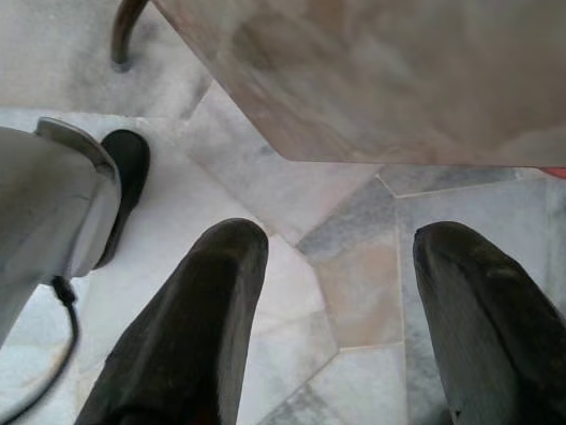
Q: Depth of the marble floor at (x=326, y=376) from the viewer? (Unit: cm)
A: 70.7 cm.
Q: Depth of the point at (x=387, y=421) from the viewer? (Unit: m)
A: 0.750 m.
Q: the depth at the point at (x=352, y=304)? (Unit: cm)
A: 69.2 cm.
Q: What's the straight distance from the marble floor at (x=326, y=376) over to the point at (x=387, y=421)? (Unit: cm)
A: 15.8 cm.
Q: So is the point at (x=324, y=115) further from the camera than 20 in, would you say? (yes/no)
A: No.
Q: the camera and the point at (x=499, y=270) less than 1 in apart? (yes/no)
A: No.
